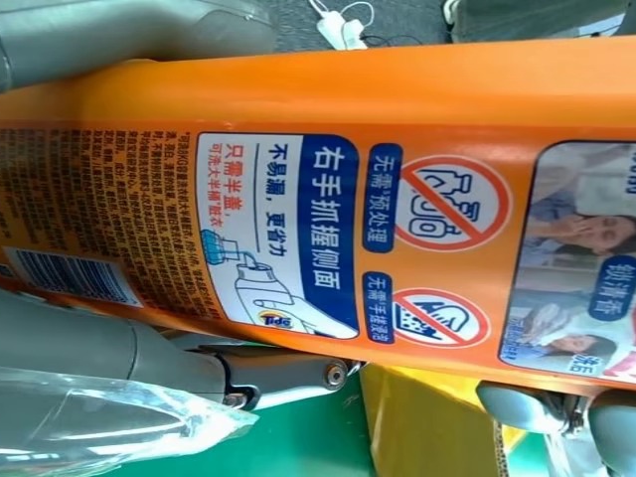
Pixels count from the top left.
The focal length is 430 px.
Compute the depth of point (395, 402) in camera coordinates. Report lengths in cm. Number only.
=> 26.6
Compute the depth of point (375, 429) in camera coordinates. Report lengths in cm. Number only.
=> 27.9
Compute the depth of point (495, 452) in camera coordinates. Report lengths in cm. Number only.
=> 23.0
Compute the depth of point (431, 402) in camera coordinates. Report lengths in cm. Number only.
=> 24.9
